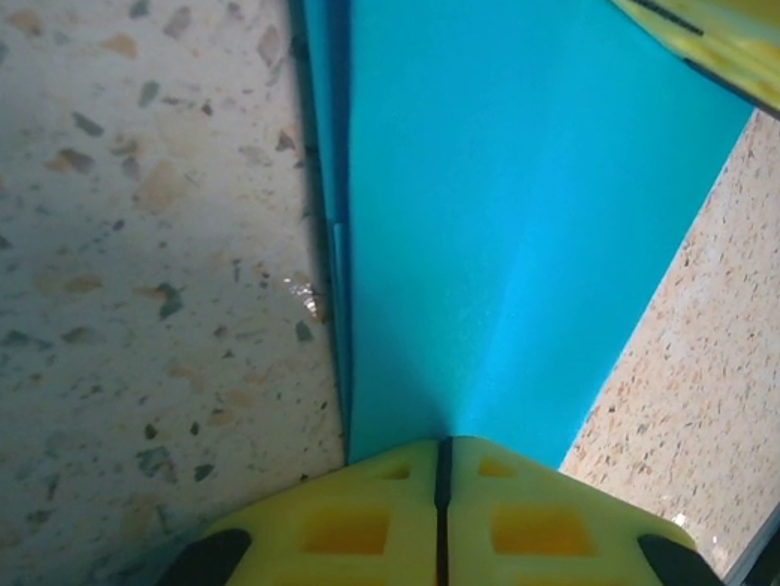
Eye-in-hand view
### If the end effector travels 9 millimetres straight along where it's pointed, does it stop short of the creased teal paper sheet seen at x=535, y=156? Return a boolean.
True

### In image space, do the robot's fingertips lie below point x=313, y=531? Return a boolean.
False

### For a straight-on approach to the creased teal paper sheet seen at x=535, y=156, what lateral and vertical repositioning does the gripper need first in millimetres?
14 millimetres right, then 45 millimetres up

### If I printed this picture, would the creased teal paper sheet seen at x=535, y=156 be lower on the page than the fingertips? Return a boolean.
False

